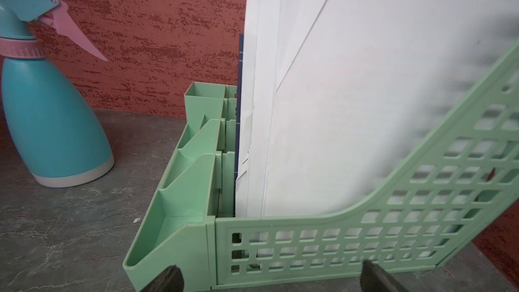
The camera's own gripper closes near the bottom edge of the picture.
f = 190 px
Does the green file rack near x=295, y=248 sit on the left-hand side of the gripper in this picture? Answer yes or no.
No.
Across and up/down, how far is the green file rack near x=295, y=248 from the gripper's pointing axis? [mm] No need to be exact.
right: 22, down: 46
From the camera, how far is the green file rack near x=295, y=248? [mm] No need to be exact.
167
